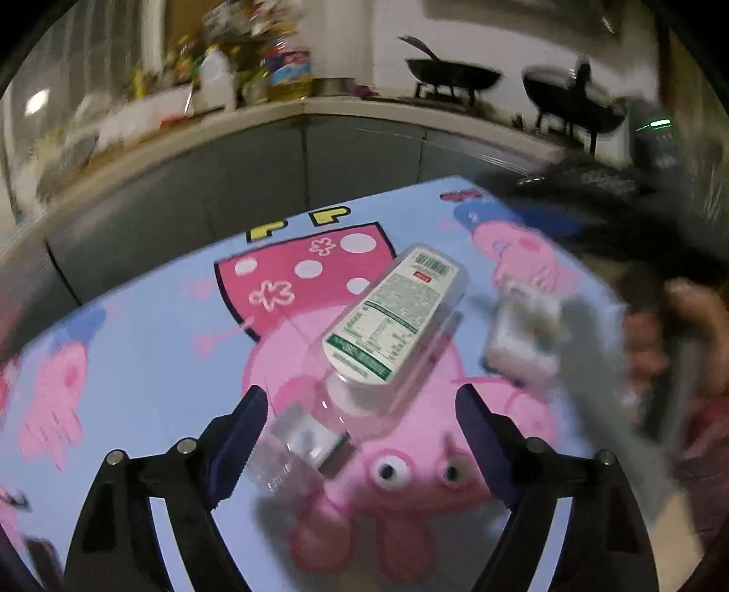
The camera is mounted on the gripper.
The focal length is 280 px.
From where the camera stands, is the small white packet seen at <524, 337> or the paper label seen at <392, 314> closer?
The paper label.
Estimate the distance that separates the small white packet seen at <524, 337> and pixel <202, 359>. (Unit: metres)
0.270 metres.
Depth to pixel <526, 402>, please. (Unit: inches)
7.7 inches.
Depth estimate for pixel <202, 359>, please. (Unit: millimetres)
211 millimetres.
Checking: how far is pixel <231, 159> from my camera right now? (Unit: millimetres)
575 millimetres.
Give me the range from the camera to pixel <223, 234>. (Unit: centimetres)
66.8 centimetres.
